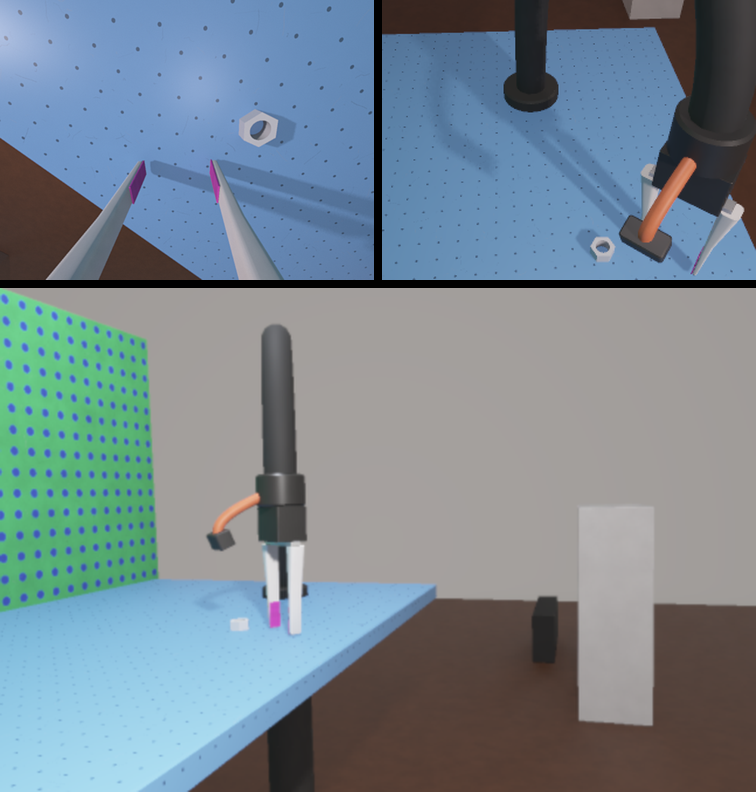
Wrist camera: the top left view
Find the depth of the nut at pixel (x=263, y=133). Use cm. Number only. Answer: 12.4
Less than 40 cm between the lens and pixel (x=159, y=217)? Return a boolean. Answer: True
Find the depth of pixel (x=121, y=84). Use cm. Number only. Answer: 11.7
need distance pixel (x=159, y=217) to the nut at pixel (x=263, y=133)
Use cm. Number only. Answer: 14.8
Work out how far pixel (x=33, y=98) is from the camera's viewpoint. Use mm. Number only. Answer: 123
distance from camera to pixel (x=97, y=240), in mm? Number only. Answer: 70
